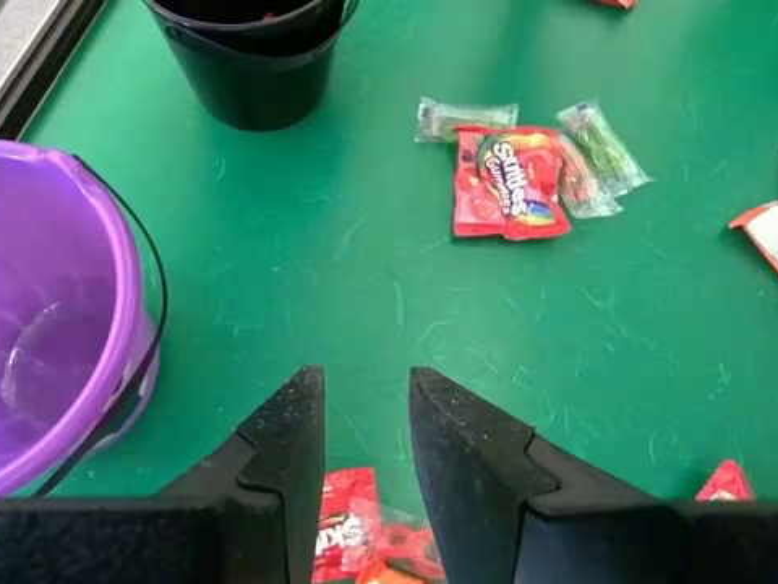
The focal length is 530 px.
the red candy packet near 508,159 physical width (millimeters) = 68
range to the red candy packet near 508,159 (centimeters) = 37
